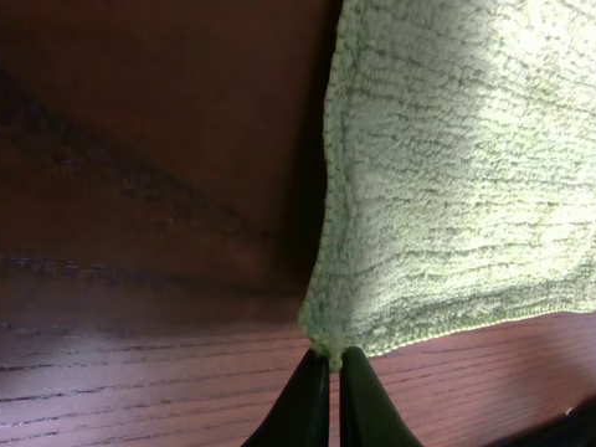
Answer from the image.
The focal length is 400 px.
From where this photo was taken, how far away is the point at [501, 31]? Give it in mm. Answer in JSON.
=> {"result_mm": 87}
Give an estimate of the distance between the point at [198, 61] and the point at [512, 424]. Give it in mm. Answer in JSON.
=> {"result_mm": 269}
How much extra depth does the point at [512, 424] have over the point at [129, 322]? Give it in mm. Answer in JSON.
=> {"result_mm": 153}
